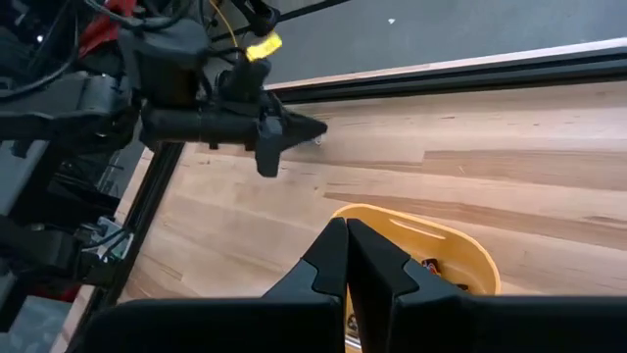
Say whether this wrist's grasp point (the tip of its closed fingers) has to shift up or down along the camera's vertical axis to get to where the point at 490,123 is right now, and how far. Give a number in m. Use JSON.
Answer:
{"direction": "up", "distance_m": 0.072}

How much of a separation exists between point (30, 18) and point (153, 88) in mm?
3648

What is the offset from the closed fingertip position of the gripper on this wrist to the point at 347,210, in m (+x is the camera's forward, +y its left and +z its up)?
(0.173, -0.014, -0.011)

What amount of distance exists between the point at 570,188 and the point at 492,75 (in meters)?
0.132

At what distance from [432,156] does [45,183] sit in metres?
0.986

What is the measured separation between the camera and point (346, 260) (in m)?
0.074

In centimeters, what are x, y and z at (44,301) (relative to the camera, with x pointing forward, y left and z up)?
(179.8, 157.0, -71.3)

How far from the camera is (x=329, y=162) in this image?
421mm

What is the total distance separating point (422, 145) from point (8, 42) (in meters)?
3.892

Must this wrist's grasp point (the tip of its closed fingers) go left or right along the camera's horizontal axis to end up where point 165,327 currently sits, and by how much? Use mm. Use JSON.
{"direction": "left", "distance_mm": 27}

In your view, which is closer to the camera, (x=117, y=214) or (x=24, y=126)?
(x=24, y=126)

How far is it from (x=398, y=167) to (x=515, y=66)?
5.95 inches

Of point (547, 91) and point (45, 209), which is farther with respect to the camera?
point (45, 209)

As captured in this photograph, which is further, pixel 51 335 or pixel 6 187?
pixel 51 335

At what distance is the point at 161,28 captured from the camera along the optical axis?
29.8cm

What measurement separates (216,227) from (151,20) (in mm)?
312

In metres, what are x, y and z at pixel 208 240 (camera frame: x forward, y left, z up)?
(0.509, 0.179, -0.103)

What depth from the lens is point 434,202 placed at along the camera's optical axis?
31.9 centimetres

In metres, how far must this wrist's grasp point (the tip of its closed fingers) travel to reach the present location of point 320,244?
0.029

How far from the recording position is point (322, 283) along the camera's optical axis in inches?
2.45

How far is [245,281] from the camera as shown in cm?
42.9

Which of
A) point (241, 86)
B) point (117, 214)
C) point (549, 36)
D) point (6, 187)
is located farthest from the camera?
point (549, 36)

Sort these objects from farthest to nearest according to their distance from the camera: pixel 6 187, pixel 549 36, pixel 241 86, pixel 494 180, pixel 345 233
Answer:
pixel 549 36 > pixel 6 187 > pixel 241 86 > pixel 494 180 > pixel 345 233

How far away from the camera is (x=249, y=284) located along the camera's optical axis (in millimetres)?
424

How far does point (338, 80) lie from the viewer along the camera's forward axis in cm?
44.6

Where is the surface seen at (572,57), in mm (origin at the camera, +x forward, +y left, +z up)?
(282, -226, 106)

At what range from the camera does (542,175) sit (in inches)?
10.74
